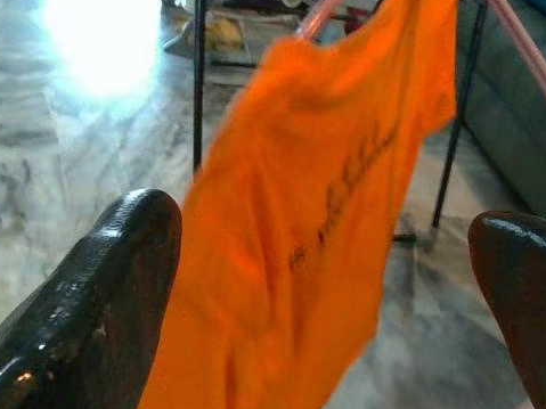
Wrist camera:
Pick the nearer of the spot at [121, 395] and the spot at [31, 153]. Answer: The spot at [121, 395]
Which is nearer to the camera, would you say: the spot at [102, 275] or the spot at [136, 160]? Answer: The spot at [102, 275]
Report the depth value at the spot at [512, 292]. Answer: Approx. 8.4 centimeters
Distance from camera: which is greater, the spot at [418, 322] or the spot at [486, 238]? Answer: The spot at [418, 322]
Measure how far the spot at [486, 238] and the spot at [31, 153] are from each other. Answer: Approx. 124.4 centimeters
